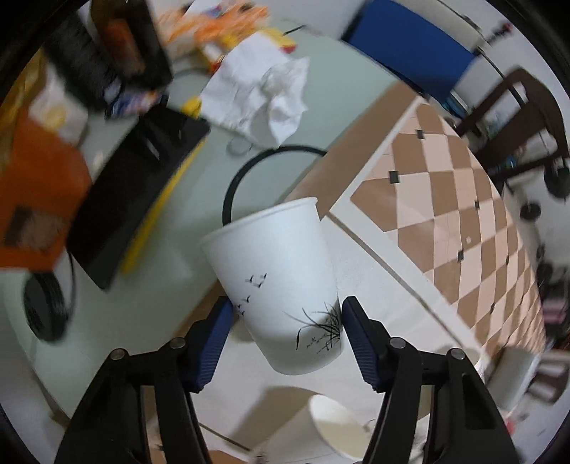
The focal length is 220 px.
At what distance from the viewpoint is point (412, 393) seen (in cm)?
4.6

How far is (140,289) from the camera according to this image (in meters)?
0.16

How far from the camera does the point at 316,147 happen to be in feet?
0.62

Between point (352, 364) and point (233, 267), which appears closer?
point (233, 267)

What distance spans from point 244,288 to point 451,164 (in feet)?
0.94

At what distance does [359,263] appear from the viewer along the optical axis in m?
0.18

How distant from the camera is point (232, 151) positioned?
0.590ft

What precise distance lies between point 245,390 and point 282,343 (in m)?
0.10

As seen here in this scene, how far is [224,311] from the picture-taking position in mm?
102

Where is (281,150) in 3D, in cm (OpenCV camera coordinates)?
(-0.5, -8.2, 18.5)

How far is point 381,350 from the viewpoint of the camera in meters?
0.07

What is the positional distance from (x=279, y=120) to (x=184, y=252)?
0.457ft

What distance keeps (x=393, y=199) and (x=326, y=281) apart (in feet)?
0.45

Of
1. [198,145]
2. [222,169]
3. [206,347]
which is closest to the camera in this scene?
[206,347]

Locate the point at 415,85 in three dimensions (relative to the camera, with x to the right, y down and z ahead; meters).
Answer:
(0.511, -0.624, 0.587)

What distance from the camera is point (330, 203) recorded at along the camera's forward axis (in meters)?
0.18

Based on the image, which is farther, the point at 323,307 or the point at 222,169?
the point at 222,169
